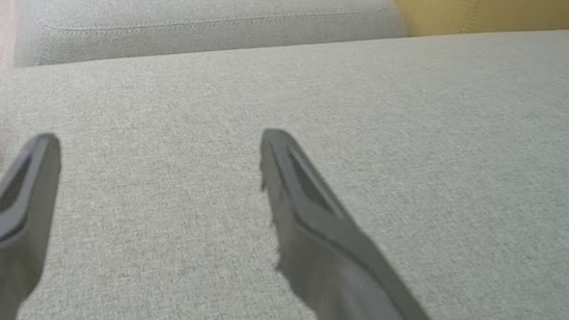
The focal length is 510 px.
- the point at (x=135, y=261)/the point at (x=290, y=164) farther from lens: the point at (x=135, y=261)
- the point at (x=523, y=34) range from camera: 62 cm
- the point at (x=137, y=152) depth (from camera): 33 cm
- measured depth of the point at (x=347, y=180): 34 cm
